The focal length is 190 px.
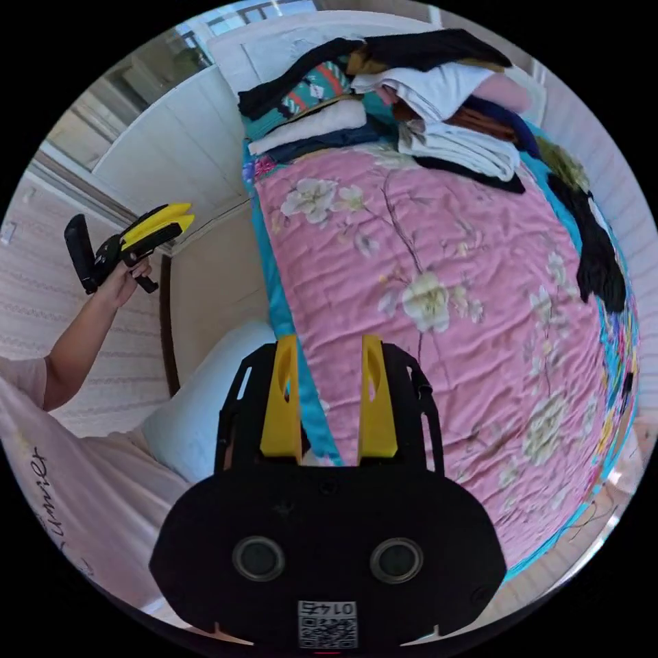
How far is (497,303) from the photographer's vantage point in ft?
0.848

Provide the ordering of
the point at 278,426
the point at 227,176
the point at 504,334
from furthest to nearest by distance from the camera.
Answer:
1. the point at 227,176
2. the point at 504,334
3. the point at 278,426

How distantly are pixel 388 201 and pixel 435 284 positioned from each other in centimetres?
19.8

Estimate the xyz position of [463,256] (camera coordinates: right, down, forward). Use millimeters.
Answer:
(238, -143, 280)

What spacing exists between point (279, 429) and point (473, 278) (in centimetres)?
36.4

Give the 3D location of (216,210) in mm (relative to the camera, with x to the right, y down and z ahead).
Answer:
(-802, -881, 1031)

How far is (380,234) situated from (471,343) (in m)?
0.242

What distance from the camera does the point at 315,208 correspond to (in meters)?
0.339

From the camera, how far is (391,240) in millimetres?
307

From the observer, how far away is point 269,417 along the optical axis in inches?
2.73

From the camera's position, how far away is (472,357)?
25.3cm

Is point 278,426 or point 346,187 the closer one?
point 278,426

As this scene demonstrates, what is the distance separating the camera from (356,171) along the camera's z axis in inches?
13.52

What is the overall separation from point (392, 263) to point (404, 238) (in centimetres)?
6.1

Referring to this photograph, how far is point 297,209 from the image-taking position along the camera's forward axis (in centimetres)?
34.7

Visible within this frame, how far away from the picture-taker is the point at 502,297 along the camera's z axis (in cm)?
25.7

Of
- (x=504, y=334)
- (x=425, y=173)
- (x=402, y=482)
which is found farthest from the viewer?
(x=425, y=173)

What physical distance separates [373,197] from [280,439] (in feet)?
1.403

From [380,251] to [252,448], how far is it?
0.332 metres

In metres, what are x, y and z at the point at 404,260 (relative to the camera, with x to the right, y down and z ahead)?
(0.125, -0.130, 0.298)

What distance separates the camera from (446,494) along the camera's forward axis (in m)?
0.039

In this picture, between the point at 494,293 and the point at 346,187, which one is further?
the point at 346,187

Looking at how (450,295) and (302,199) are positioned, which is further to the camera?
(302,199)
